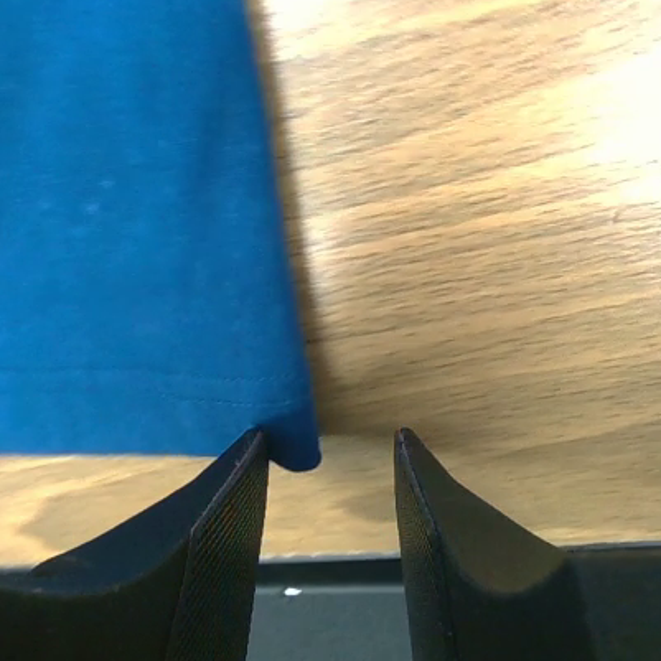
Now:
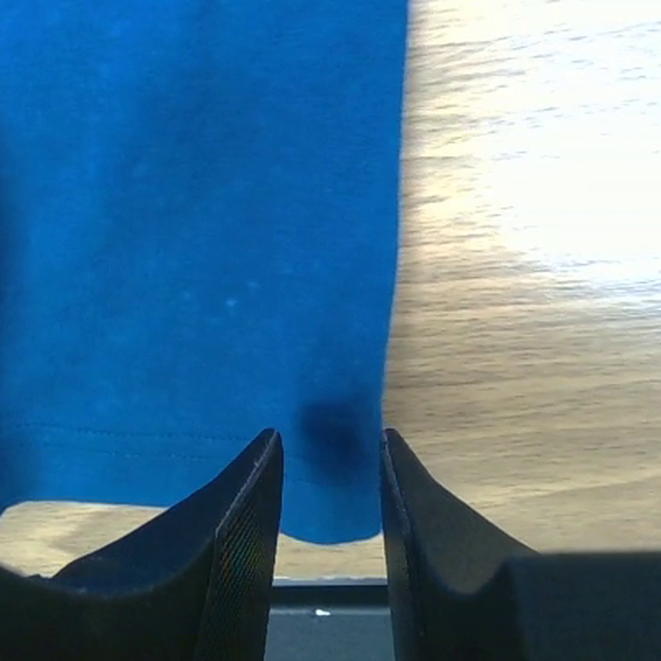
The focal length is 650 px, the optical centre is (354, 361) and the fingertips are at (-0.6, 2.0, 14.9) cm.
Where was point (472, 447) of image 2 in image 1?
[405, 404]
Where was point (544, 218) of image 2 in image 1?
[429, 117]
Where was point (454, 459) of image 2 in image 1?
[388, 419]
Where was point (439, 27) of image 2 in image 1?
out of view
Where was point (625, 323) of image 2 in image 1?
[558, 238]
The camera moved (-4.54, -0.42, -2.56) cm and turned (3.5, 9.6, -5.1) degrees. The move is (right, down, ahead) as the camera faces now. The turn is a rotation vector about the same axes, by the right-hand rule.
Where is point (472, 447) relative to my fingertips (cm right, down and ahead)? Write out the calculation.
In image 1: (405, 404)
Lens distortion: small
With the camera's turn undone = (405, 404) rotated by (-3.5, -9.6, 5.1) degrees = (290, 444)
Parallax in x = 290 - 472 = -182 px
Pixels from centre = 290 - 354 = -64 px
Depth = (focal length * move right - pixels from centre * move ahead) / parallax = (650 * (-4.54) - (-64) * (-2.56)) / (-182) = (-2951 - 163.84) / (-182) = -3114.84 / (-182) = 17.1 cm
Right of the camera = (x - centre x) * depth / focal length = (472 - 354) * 17.1 / 650 = 3.1 cm
Down from the camera = (y - centre y) * depth / focal length = (447 - 361) * 17.1 / 650 = 2.3 cm
Offset = (right, down, depth) - fingertips = (3.1, 2.3, 17.1) - (-0.6, 2.0, 14.9) = (3.7, 0.3, 2.2) cm
Would closing now pinch that exact spot? no
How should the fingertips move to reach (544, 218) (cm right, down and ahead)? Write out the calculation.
In image 1: (429, 117)
Lens distortion: small
With the camera's turn undone = (429, 117) rotated by (-3.5, -9.6, 5.1) degrees = (338, 166)
Parallax in x = 338 - 544 = -206 px
Pixels from centre = 338 - 354 = -16 px
Depth = (focal length * move right - pixels from centre * move ahead) / parallax = (650 * (-4.54) - (-16) * (-2.56)) / (-206) = (-2951 - 40.96) / (-206) = -2991.96 / (-206) = 14.5 cm
Right of the camera = (x - centre x) * depth / focal length = (544 - 354) * 14.5 / 650 = 4.2 cm
Down from the camera = (y - centre y) * depth / focal length = (218 - 361) * 14.5 / 650 = -3.2 cm
Offset = (right, down, depth) - fingertips = (4.2, -3.2, 14.5) - (-0.6, 2.0, 14.9) = (4.8, -5.2, -0.4) cm
Would closing now pinch that exact spot? no
